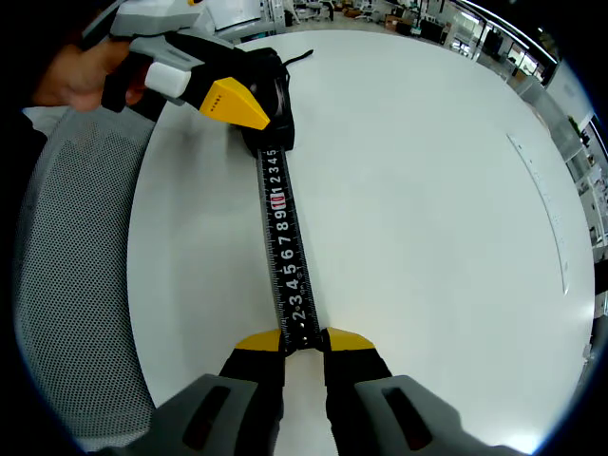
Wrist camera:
<question>How far away does the blade at column 285, row 247 sit from the point where this was shot? A rough figure will do.</question>
<answer>5 inches</answer>
<question>Say the depth of the case at column 269, row 109. A rough figure will do.</question>
<answer>5 inches</answer>
<question>distance camera pixel column 296, row 153
A rough figure will do.</question>
<answer>7 inches</answer>
<question>Give me the depth of pixel column 379, row 128. A rough figure will do.</question>
<answer>7 inches</answer>
<question>Find the distance between pixel column 467, row 273 and the camera. A rough figure will do.</question>
<answer>5 inches</answer>
<question>Estimate depth: pixel column 218, row 242. A rough figure will do.</question>
<answer>6 inches</answer>
<question>How much distance separates the camera from pixel column 152, row 273? A rough figure will do.</question>
<answer>6 inches</answer>
<question>What's the depth to pixel column 178, row 257? A rough figure will do.</question>
<answer>6 inches</answer>
